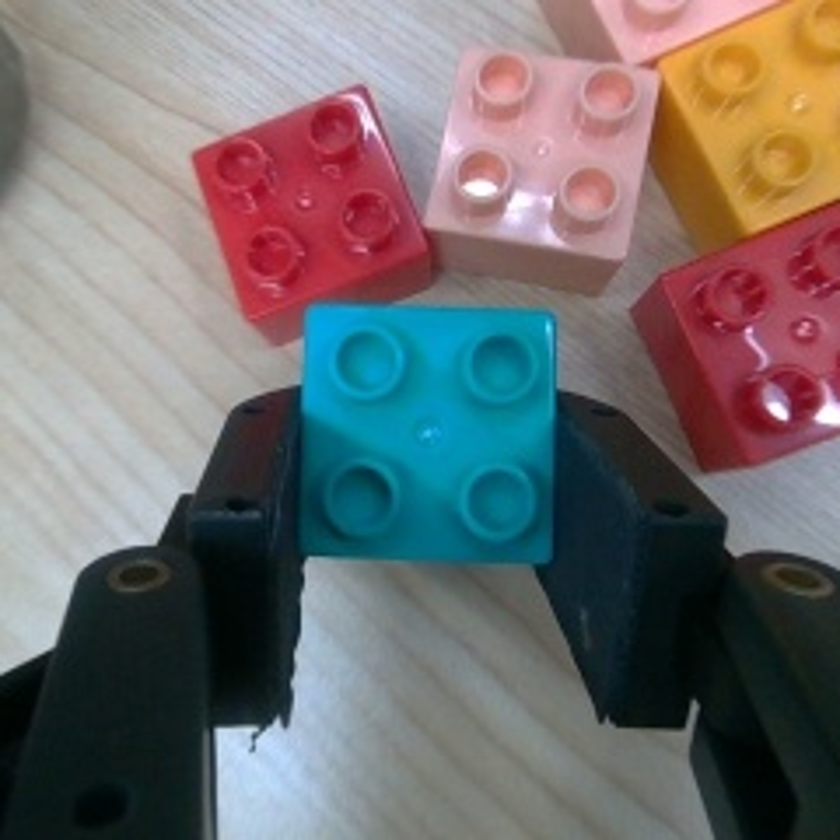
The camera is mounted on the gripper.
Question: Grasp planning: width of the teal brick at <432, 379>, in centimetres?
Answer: 3.1

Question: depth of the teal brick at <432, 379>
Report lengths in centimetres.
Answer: 9.5

